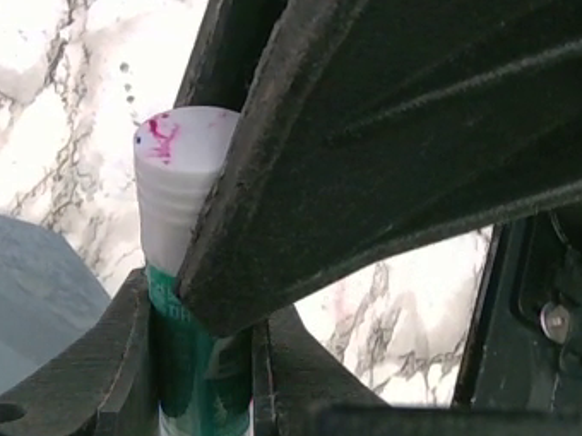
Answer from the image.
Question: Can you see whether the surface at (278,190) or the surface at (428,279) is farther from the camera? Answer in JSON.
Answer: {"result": "surface at (428,279)"}

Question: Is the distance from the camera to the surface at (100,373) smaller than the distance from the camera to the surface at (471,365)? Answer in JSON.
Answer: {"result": true}

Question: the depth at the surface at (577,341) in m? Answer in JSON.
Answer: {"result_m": 0.491}

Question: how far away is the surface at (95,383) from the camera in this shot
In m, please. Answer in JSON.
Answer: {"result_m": 0.084}

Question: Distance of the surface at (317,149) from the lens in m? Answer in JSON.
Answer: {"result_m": 0.087}

